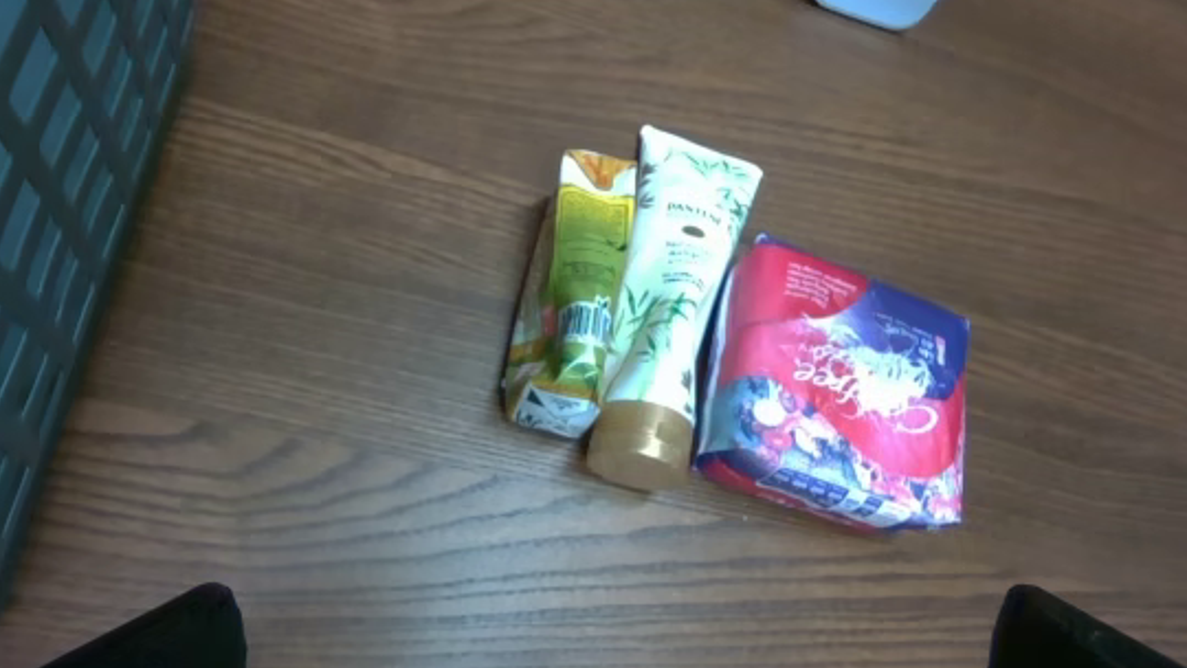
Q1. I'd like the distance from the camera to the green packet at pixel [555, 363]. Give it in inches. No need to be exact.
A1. 12 in.

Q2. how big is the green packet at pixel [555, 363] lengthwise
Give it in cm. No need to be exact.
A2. 14 cm.

